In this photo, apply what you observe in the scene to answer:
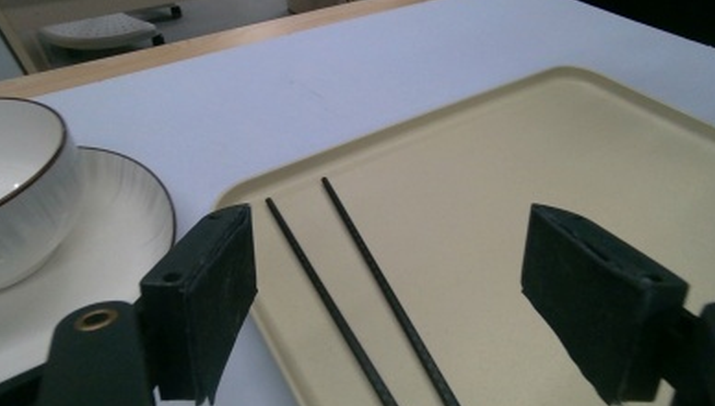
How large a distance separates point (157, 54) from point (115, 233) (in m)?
0.289

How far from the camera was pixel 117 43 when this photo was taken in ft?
5.143

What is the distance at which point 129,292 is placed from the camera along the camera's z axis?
0.203m

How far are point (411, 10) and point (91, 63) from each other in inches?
14.98

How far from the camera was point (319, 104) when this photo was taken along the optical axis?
0.350m

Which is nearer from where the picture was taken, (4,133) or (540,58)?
(4,133)

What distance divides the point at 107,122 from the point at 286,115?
144 mm

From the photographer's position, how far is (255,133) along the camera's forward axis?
31.6 cm

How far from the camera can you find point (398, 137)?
313 mm

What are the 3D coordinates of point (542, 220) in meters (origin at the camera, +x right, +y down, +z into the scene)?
(0.042, 0.004, 0.093)

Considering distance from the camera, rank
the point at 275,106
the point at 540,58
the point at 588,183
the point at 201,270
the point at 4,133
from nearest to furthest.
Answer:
the point at 201,270 < the point at 4,133 < the point at 588,183 < the point at 275,106 < the point at 540,58

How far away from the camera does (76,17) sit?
113.8 centimetres

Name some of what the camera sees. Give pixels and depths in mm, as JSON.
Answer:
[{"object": "chopsticks", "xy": [386, 288], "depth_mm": 216}]

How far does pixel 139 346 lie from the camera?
56 millimetres

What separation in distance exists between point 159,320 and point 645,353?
0.083 meters

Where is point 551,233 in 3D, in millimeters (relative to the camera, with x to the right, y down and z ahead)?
(43, 7, 90)

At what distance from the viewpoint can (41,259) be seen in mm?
191

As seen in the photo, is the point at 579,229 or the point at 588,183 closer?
the point at 579,229
